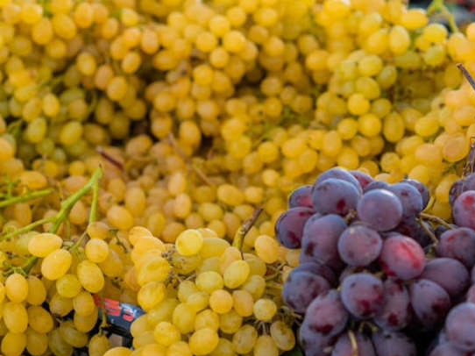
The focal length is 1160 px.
the purple grape located at (x=359, y=245) distance from lens ... 57 cm
the dark red grape located at (x=470, y=326) z distance from camera ... 54 cm
distance from camera to pixel (x=204, y=202) ... 87 cm
pixel (x=263, y=6) camera distance ... 88 cm
depth reading for pixel (x=214, y=266) ... 67 cm
line length the dark red grape located at (x=470, y=326) to the purple grape located at (x=359, y=245) ... 7 cm
